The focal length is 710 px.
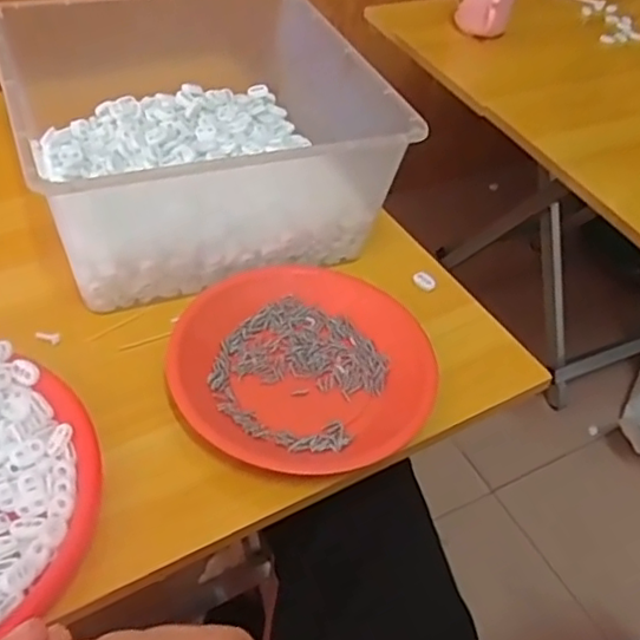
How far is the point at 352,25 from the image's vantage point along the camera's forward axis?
1.13 metres

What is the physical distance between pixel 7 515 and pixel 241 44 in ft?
1.68

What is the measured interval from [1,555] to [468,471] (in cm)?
78.1

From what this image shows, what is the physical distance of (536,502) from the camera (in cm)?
105.9

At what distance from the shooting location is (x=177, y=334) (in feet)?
1.70

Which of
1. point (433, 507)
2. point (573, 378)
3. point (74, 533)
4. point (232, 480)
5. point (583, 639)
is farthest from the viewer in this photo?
point (573, 378)

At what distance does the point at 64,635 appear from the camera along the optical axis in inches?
9.83

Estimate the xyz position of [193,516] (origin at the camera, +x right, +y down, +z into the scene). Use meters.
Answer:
(-0.085, 0.131, 0.474)

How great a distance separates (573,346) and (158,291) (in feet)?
3.07

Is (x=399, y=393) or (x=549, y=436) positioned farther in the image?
(x=549, y=436)

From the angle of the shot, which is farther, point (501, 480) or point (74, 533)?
point (501, 480)

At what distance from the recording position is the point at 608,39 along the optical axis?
1.00 metres

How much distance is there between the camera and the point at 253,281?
57.6 cm

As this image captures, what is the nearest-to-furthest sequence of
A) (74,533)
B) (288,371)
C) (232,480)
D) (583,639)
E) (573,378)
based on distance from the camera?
(74,533) < (232,480) < (288,371) < (583,639) < (573,378)

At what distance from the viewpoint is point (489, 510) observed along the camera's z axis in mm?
1043

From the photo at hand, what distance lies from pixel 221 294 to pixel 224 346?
42mm

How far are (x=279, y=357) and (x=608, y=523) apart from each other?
0.73 metres

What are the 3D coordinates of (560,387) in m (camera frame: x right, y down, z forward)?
(0.383, 0.108, 1.142)

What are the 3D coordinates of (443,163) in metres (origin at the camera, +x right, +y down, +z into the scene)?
(0.206, -0.262, 1.180)

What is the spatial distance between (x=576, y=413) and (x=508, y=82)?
1.772 ft

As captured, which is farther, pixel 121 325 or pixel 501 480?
pixel 501 480

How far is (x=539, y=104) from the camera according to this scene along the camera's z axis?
111.9 cm

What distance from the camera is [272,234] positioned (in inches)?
22.92
